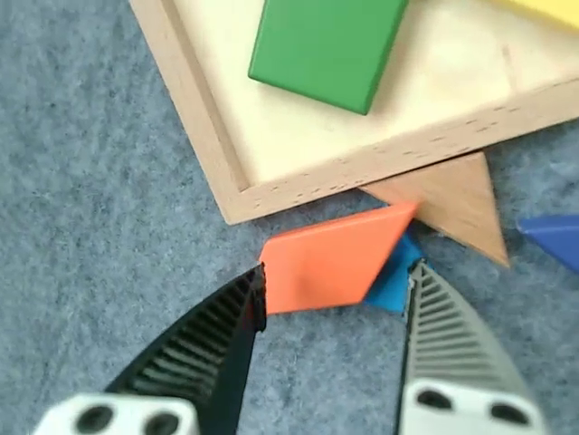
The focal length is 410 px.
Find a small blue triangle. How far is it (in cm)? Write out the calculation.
Location: (395, 283)
Opposite edges: (383, 308), (408, 232)
Size in pixels = √((408 − 383)² + (308 − 232)²) = 80 px
Physical size ≈ 2.5 cm
Depth = focal length × physical size ÷ size in pixels = 410 × 2.5 ÷ 80 = 12.8 cm
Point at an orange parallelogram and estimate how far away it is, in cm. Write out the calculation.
Location: (335, 258)
Opposite edges: (333, 219), (354, 304)
Size in pixels = √((354 − 333)² + (304 − 219)²) = 88 px
Physical size ≈ 2.5 cm
Depth = focal length × physical size ÷ size in pixels = 410 × 2.5 ÷ 88 = 11.6 cm
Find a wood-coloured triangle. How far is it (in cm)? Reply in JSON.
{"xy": [452, 195], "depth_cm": 11.2}
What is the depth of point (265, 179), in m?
0.13
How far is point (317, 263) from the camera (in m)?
0.12
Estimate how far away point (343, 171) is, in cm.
11.8
